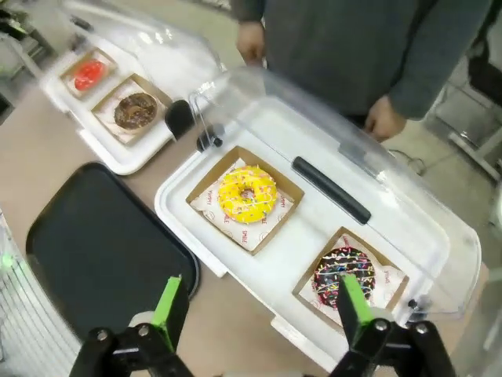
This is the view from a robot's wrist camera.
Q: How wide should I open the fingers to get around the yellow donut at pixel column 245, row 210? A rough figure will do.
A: 0.09 m
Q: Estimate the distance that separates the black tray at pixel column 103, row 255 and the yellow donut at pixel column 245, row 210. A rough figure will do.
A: 0.27 m
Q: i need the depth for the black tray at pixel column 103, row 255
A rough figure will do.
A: 0.45 m
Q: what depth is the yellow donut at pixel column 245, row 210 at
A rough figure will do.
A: 0.42 m
